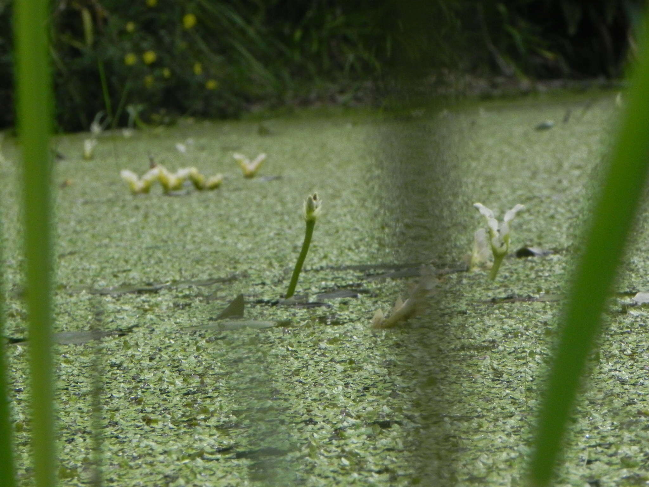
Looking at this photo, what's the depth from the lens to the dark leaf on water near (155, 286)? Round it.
48 in

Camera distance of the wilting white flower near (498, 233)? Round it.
45 in

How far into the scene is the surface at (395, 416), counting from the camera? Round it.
32 in

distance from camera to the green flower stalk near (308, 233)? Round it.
39 in

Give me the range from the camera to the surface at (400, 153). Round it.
21 in

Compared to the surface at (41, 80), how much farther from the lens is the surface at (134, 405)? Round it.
14 in

